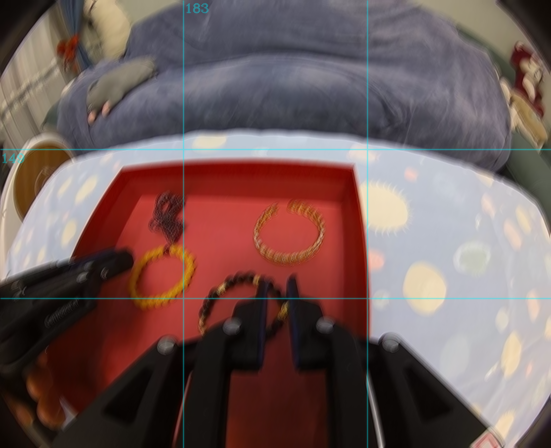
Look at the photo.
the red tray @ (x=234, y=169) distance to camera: 0.18 m
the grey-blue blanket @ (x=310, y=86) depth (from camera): 0.54 m
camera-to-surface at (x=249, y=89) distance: 0.57 m
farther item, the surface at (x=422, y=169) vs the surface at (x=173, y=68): the surface at (x=173, y=68)
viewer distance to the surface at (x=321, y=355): 0.06 m
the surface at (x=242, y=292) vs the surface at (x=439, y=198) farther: the surface at (x=439, y=198)
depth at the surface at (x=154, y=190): 0.21 m
